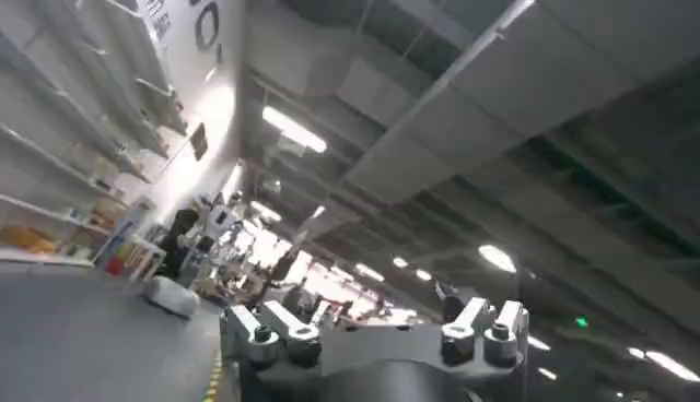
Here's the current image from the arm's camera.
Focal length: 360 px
> How far does point (555, 38) lie from the point of view of this shot? [m]
Approximately 2.5 metres
> Which is closer to where the photo was taken from, point (154, 300) or point (579, 265)?
Point (154, 300)
> I need the actual distance from point (412, 38) to point (555, 38), not the on-screen one. [m]
Approximately 2.1 metres
> Which is further into the scene, point (412, 38) or point (585, 94)?
Point (412, 38)
> Is point (32, 217) or is point (34, 85) the farther one from the camera?
Point (32, 217)
> Find the distance between point (154, 300) and point (32, 217). [m]
Approximately 1.7 metres
